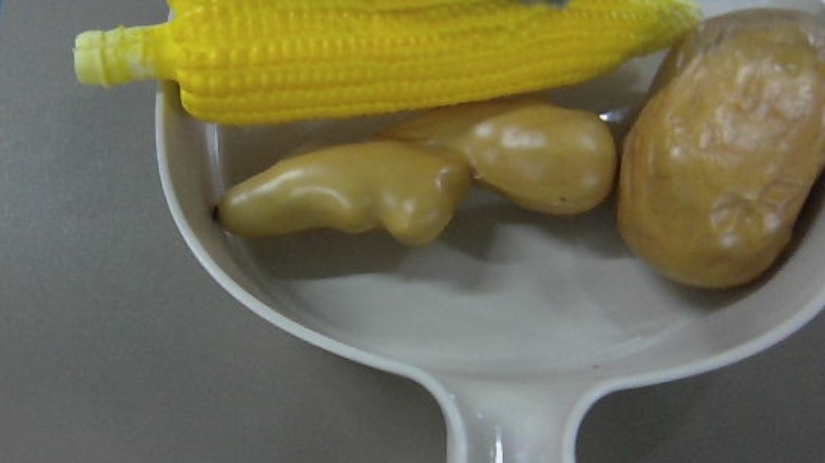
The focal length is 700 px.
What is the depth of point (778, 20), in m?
0.215
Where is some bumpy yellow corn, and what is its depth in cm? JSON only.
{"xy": [386, 35], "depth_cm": 21.6}
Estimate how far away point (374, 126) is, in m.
0.254
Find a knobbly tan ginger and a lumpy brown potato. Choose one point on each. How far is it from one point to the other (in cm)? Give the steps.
Knobbly tan ginger: pixel (432, 170), depth ~ 23.0 cm
Lumpy brown potato: pixel (719, 149), depth ~ 20.5 cm
Gap in the image plane ~ 8.1 cm
Depth gap = 23.0 - 20.5 = 2.5 cm
Distance = sqrt(gap in the image plane**2 + depth gap**2) = sqrt(8.1**2 + 2.5**2) = 8.5 cm
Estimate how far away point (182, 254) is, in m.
0.262
